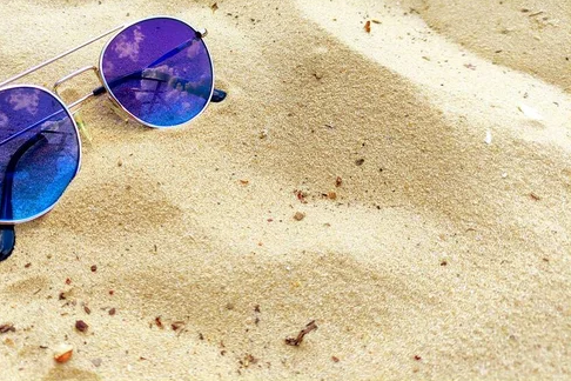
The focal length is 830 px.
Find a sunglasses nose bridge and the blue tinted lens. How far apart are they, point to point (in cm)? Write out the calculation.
Sunglasses nose bridge: at (76, 74), depth ≈ 35.0 cm
Blue tinted lens: at (8, 154), depth ≈ 33.3 cm
Offset in the image plane ≈ 4.1 cm
Depth offset = 35.0 − 33.3 = 1.7 cm
Distance = √(offset in the image plane² + depth offset²) = √(4.1² + 1.7²) = 4.4 cm
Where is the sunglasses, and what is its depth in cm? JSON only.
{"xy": [45, 129], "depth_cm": 34.0}
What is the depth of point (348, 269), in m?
0.31
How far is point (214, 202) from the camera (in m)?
0.34
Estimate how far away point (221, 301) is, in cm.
30.6
